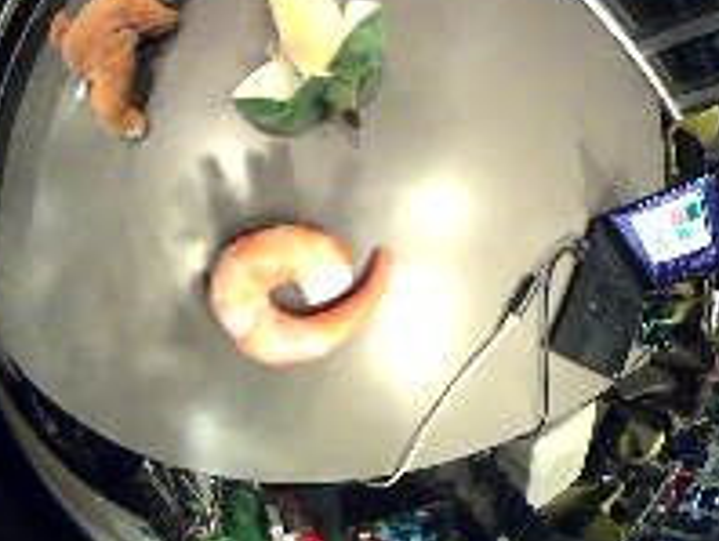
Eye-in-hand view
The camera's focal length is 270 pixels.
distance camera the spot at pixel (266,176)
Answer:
about 24cm
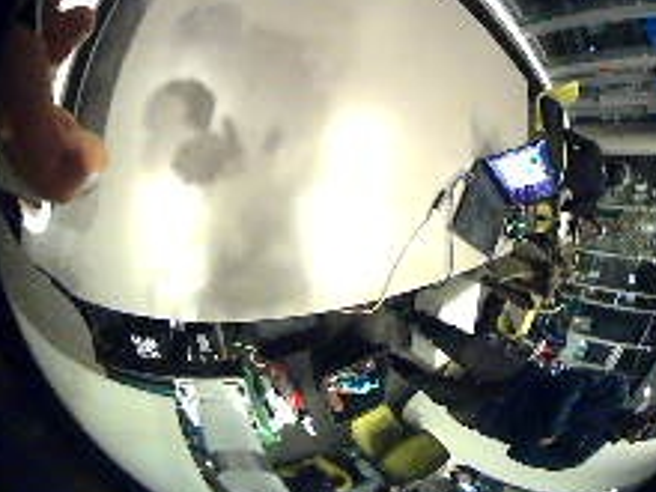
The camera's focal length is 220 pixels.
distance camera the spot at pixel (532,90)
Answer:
about 173cm
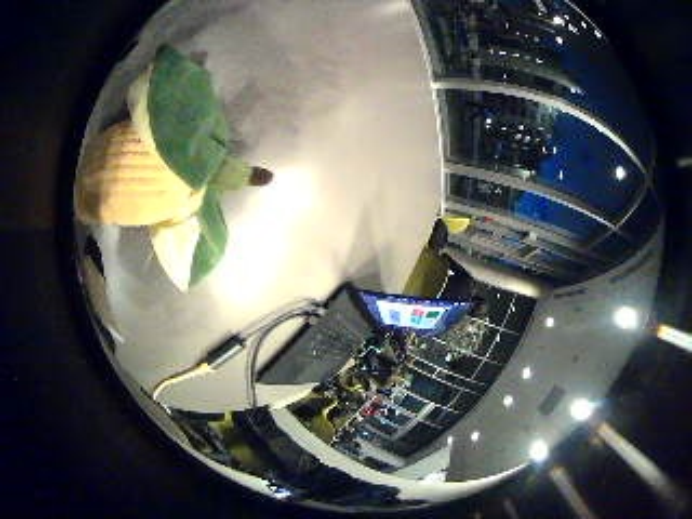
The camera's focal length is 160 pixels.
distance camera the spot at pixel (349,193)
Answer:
about 24cm
